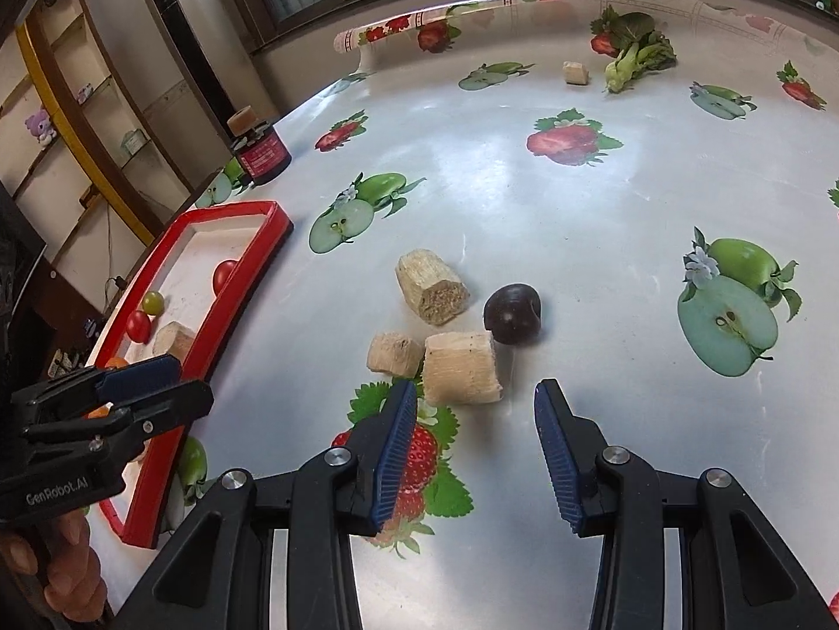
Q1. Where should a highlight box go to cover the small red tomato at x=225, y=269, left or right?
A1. left

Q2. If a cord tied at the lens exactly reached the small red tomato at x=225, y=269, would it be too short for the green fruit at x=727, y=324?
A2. no

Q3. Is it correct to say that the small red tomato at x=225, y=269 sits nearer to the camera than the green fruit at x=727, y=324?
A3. no

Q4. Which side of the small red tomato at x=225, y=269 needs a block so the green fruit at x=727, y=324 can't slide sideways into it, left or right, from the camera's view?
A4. right

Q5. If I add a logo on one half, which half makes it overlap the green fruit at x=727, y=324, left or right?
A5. right

